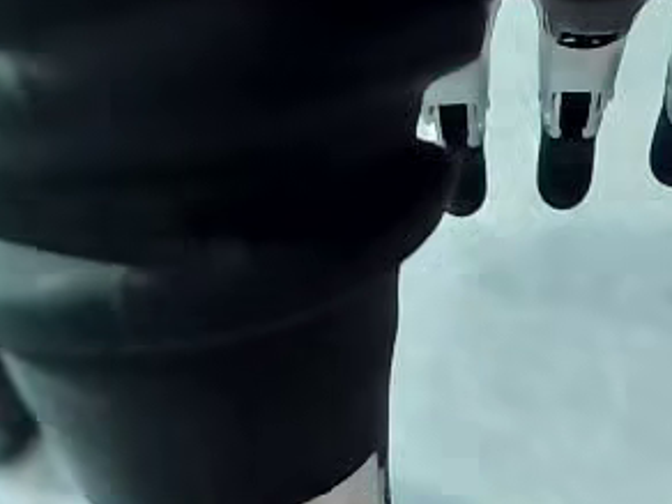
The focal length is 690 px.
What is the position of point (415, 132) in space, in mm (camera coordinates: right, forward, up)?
(7, 60, 10)

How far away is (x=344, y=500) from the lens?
0.066m

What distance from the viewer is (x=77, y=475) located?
0.219 feet

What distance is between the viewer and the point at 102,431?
0.203ft

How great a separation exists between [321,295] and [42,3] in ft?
0.086

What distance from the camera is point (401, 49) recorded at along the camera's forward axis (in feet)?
0.171

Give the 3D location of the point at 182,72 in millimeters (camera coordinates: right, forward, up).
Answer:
(-9, 49, 11)

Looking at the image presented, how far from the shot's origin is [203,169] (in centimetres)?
5.2

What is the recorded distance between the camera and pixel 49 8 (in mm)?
47

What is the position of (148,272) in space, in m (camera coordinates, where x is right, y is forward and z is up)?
(-0.013, 0.055, -0.002)

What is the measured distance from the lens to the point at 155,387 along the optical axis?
0.059 metres

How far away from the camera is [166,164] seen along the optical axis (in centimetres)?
5.2

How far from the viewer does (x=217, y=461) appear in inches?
2.42
